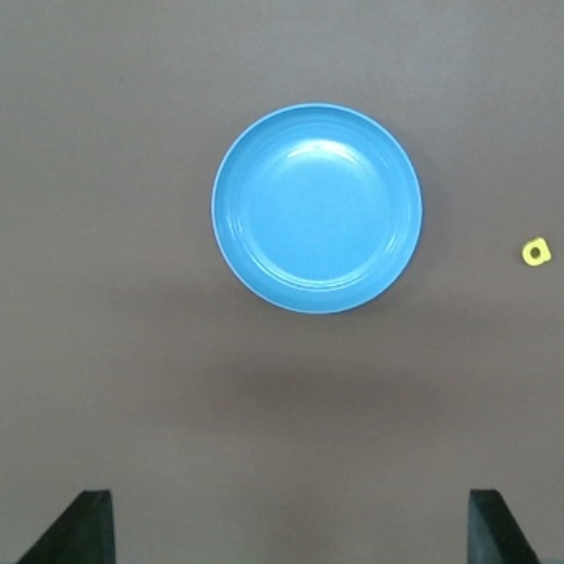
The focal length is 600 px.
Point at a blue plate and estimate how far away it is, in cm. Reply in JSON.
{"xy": [317, 202], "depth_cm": 58.4}
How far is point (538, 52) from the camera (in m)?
0.56
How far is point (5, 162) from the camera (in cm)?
59.0
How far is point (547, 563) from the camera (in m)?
0.66
